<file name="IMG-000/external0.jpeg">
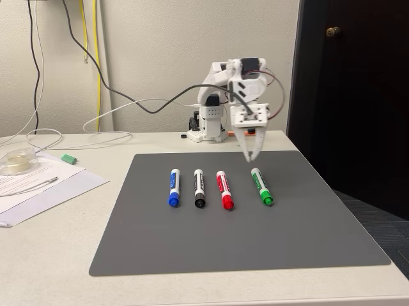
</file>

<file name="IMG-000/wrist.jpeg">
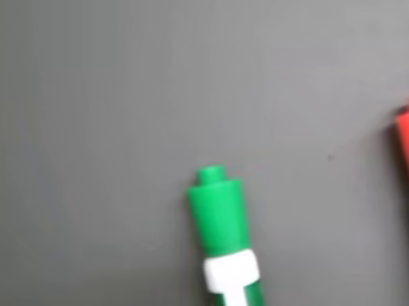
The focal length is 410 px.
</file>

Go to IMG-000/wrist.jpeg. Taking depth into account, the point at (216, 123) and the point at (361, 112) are 0.052 m apart.
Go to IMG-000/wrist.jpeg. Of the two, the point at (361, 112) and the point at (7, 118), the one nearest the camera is the point at (361, 112).
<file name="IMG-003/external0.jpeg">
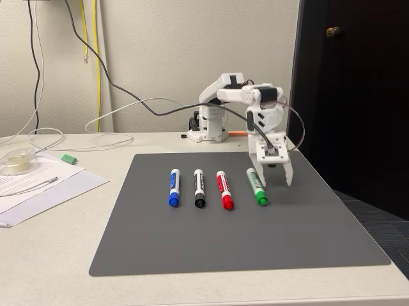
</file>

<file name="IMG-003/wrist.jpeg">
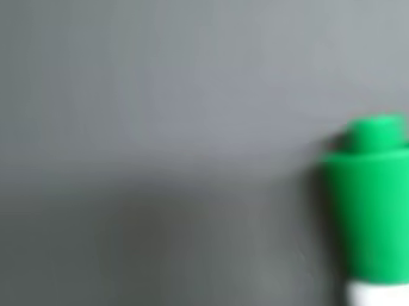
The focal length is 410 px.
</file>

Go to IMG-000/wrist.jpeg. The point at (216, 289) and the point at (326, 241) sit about 0.044 m from each other.
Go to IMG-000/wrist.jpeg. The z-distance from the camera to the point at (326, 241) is 0.145 m.
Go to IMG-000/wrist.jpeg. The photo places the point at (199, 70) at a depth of 0.156 m.
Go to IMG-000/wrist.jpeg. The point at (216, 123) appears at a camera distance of 0.155 m.
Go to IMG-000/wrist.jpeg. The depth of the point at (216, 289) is 0.135 m.
